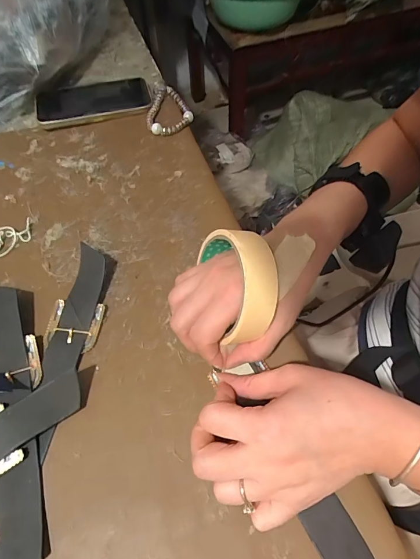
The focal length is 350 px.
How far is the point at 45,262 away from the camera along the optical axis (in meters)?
0.357

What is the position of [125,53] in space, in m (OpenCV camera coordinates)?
(-0.140, -0.374, 0.590)

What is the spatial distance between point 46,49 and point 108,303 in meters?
0.387

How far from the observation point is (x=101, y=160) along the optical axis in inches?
17.41

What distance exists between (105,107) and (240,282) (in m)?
0.463

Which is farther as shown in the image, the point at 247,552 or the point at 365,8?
the point at 365,8

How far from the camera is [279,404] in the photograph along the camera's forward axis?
220 millimetres

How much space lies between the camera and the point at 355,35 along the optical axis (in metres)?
1.133

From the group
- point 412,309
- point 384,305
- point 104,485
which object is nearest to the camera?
point 104,485

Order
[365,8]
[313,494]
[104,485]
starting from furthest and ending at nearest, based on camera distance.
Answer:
[365,8] > [104,485] > [313,494]

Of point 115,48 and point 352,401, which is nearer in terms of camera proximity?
point 352,401

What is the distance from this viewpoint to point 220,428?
0.223 meters

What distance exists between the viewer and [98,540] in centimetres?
22.6

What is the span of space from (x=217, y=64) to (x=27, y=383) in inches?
55.18

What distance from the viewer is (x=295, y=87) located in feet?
4.324

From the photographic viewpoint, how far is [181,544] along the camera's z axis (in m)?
0.224

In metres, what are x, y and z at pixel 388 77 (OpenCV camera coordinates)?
(0.814, -0.919, 1.645)

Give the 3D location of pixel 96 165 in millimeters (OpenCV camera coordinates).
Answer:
(-141, -140, 436)

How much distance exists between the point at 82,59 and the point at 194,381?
1.822ft

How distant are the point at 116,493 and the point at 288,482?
12.1cm

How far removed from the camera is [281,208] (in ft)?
3.997

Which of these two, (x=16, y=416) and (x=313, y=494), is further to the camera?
(x=16, y=416)

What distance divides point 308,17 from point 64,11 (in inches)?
34.18
